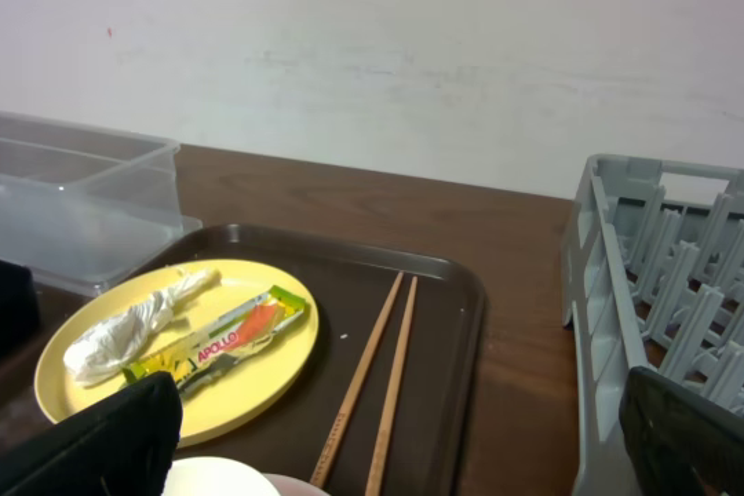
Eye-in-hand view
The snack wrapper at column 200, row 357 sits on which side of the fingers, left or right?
left

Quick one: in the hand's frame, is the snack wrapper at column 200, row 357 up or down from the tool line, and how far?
down: 0.132m

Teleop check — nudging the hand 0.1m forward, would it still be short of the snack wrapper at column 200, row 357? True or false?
true

